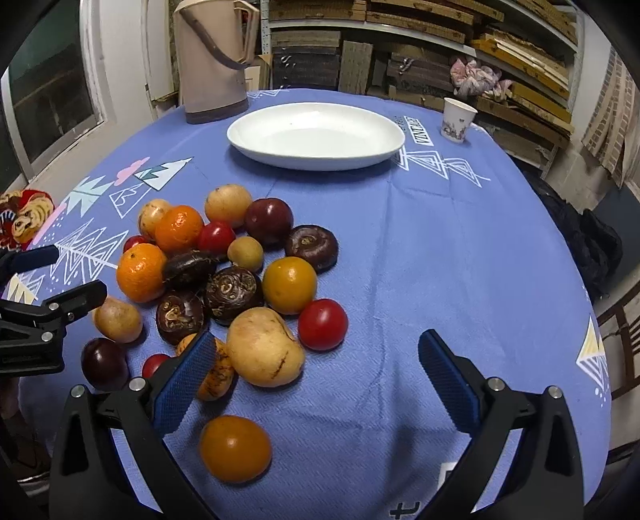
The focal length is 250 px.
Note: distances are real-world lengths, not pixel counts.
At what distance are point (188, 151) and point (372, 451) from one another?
0.454m

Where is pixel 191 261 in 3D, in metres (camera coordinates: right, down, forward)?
(-0.086, -0.002, 0.153)

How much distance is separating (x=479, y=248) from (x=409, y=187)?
0.113 m

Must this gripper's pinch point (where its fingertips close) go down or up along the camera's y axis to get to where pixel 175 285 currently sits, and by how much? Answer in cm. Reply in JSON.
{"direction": "up", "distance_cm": 2.1}

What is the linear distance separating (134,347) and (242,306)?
0.100m

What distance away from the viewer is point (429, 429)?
11.6cm

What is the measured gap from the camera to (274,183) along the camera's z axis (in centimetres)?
27.2

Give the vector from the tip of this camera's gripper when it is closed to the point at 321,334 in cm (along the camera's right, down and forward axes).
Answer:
(0.2, 0.5, 1.1)

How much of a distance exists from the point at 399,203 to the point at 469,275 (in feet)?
0.359

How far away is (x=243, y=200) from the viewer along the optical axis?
201mm

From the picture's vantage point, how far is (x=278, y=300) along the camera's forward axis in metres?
0.153

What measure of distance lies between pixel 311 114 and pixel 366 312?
0.389m

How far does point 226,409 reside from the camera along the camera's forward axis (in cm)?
12.5

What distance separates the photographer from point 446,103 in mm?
367

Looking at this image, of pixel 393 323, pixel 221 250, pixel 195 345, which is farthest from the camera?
pixel 221 250

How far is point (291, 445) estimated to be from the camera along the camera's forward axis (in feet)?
0.374

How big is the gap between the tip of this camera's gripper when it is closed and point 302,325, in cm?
1.8

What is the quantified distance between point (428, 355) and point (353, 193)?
20.2cm

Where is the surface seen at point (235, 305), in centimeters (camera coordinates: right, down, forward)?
(-5.3, 2.7, 15.2)

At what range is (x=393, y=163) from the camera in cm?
31.5

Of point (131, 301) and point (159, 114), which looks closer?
point (131, 301)

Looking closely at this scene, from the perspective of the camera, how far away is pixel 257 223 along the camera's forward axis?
19.0cm

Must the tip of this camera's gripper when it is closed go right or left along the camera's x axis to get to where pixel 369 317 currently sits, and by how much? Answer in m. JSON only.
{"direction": "right", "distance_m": 0.037}

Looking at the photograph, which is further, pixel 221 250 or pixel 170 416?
pixel 221 250

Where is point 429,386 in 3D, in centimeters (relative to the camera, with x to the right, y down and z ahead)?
(7.5, 8.2, 13.6)

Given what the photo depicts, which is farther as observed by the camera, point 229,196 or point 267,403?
point 229,196

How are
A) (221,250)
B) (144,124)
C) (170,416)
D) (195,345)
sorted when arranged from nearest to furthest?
(170,416), (195,345), (221,250), (144,124)
